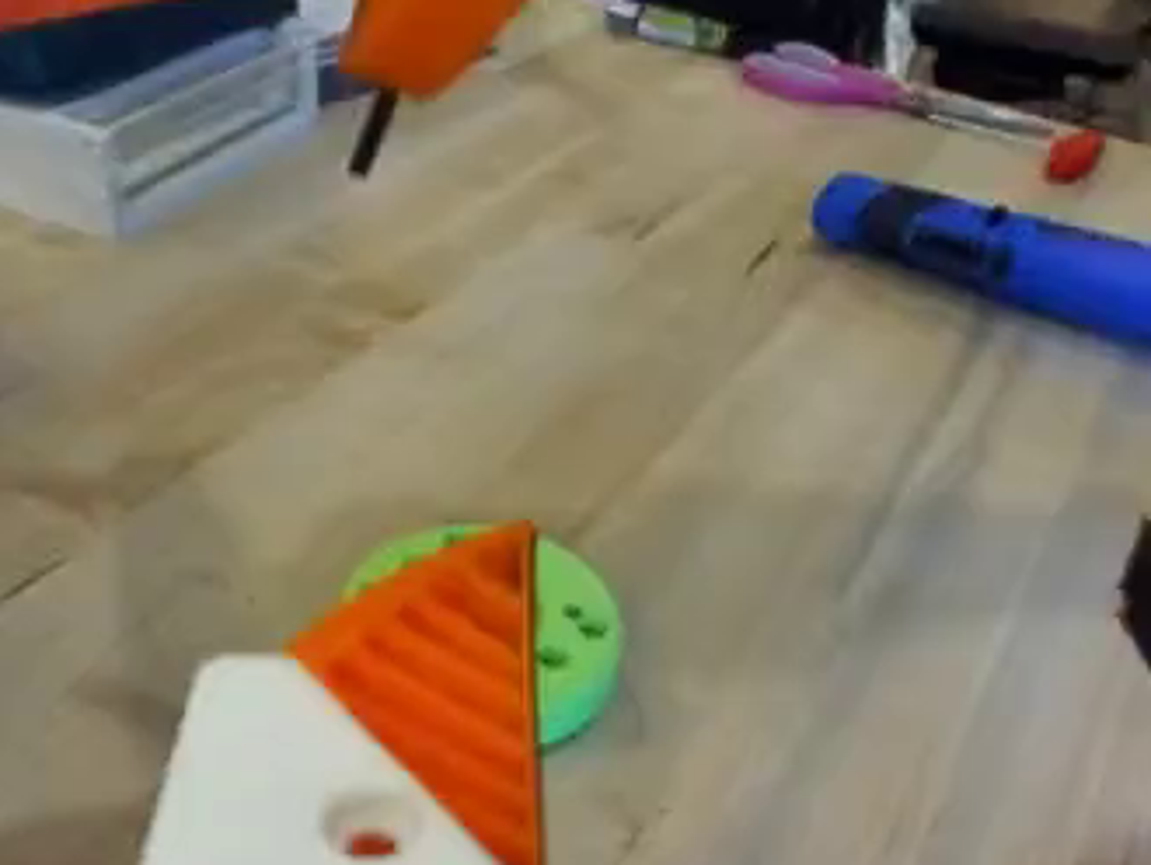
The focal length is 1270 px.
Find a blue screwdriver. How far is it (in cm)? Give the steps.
Position in the image: (1117, 284)
Endpoints: (1035, 310), (1056, 225)
Size in the image = sqrt((1056 - 1035)**2 + (310 - 225)**2) = 88 px
Physical size ~ 4.1 cm
Distance from the camera = focal length * physical size / size in the image = 1270 * 4.1 / 88 = 59.2 cm
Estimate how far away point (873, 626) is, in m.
0.437
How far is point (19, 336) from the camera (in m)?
0.526
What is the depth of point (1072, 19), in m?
1.440
